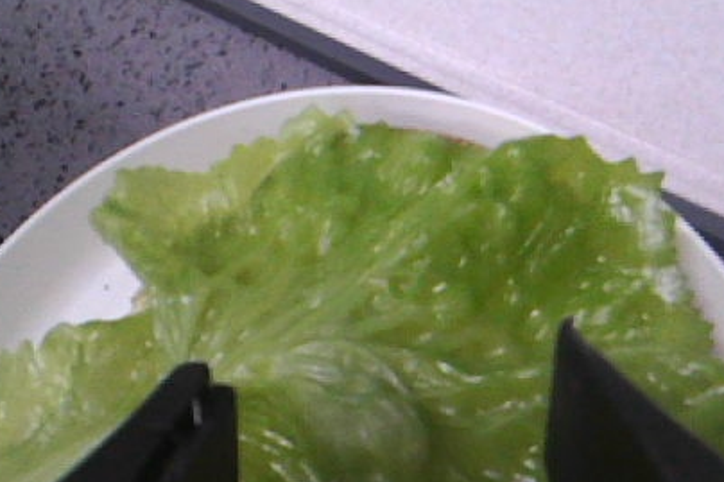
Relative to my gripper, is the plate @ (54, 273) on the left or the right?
left
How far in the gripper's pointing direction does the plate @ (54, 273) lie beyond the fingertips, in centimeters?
9.0 cm
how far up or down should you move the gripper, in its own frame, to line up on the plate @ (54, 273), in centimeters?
down by 2.3 cm
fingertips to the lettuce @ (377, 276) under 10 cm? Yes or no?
yes
